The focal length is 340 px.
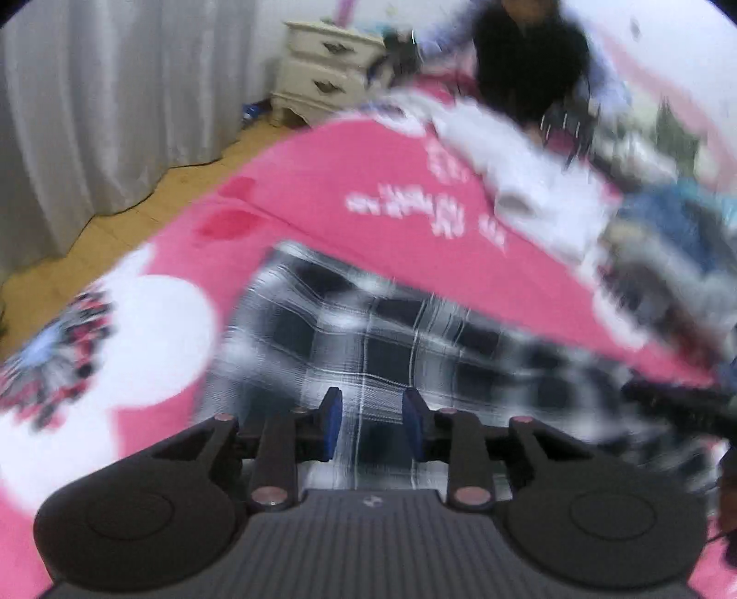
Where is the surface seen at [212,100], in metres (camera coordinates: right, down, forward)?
(-0.582, -0.777, 1.015)

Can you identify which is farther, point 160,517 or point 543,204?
point 543,204

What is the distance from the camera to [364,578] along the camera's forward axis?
0.04 m

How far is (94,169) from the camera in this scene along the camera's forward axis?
747 millimetres

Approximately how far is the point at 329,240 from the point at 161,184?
3.608 feet

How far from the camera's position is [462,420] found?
0.09 meters

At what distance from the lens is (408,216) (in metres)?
0.37

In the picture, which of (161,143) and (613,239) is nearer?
(613,239)

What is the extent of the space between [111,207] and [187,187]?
0.962 feet

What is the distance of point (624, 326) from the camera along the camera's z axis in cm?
37.3

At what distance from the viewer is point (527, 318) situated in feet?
1.08

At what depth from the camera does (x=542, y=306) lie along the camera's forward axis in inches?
13.65

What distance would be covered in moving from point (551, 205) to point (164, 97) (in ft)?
3.87

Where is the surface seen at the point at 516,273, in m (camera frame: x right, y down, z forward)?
(0.165, -0.041, 0.365)

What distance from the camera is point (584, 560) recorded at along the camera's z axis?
0.117 ft

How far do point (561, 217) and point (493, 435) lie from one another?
1.517 ft

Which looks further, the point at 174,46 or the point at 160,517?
the point at 174,46

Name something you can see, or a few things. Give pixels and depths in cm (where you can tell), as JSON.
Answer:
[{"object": "white nightstand", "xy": [327, 88], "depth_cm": 131.5}, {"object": "person", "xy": [530, 55]}, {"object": "black-and-white plaid garment", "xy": [396, 341]}, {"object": "pink flowered blanket", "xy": [323, 194], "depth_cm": 36.3}]
